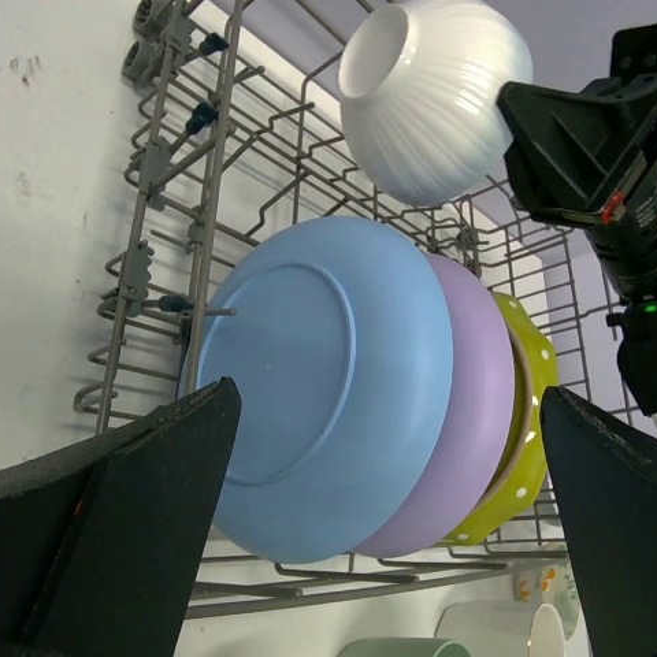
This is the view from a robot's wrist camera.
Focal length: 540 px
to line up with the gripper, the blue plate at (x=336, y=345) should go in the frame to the right.
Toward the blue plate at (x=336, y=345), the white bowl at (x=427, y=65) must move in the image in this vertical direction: down.
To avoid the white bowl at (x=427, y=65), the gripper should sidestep left.
